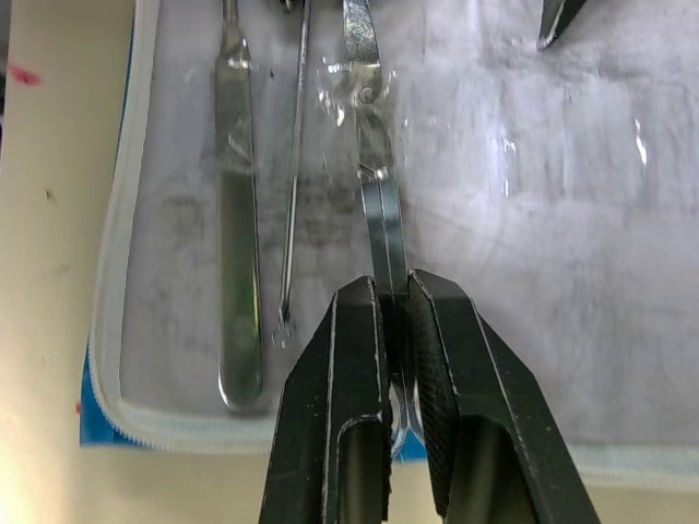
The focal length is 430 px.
How far are the flat handle seen at (238, 218) and the point at (496, 288) from each other? No need to be exact. Reply in plain English.
=> About 7 cm apart.
How far is the flat handle seen at (238, 218) from me, looking through this camera? No need to be exact. Reply in plain English.
=> Roughly 11 cm.
From the camera, how far is the thin probe seen at (296, 163)? No need to be exact. Reply in plain English.
=> Approximately 11 cm.
What is the distance between the camera and the point at (654, 173)? No need to be exact. Reply in plain English.
=> 11 cm.
From the camera, how far is the point at (7, 379)? No need to be exact. Reply in plain English.
=> I'd say 11 cm.
